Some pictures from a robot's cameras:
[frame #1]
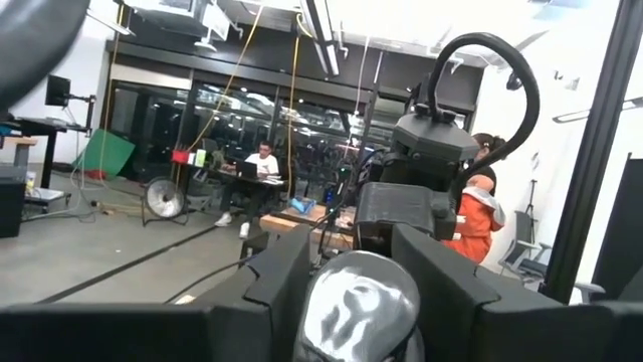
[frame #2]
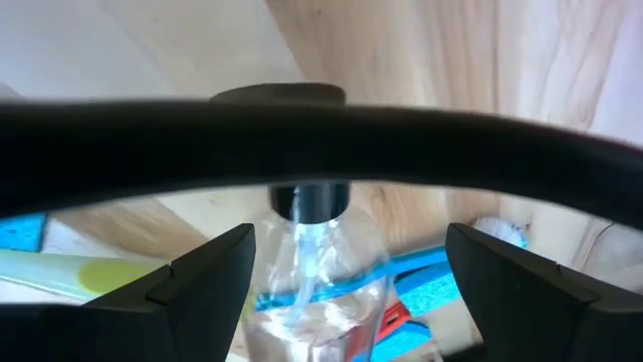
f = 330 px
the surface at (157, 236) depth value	0.17 meters
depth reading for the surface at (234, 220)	0.17 meters
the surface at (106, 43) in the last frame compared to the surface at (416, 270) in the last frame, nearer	the surface at (106, 43) in the last frame
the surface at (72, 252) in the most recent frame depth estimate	0.17 meters
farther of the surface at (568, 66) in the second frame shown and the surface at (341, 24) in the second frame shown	the surface at (568, 66) in the second frame shown
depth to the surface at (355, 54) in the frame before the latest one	4.63 meters
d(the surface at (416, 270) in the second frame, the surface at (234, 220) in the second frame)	0.15 meters
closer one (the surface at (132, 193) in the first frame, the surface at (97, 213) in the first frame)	the surface at (97, 213) in the first frame
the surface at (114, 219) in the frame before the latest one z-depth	3.65 meters
